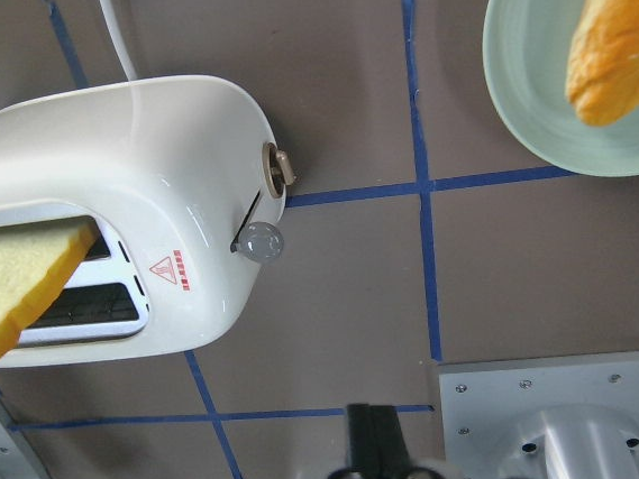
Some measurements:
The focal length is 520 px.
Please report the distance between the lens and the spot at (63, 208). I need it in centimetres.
26.0 centimetres.
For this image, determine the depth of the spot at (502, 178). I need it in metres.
0.396 metres.
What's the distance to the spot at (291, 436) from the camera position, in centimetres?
57.2 centimetres.
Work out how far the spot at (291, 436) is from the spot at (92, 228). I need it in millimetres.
375 millimetres.
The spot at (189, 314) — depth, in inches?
11.2 inches.
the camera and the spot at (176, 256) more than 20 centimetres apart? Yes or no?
Yes.
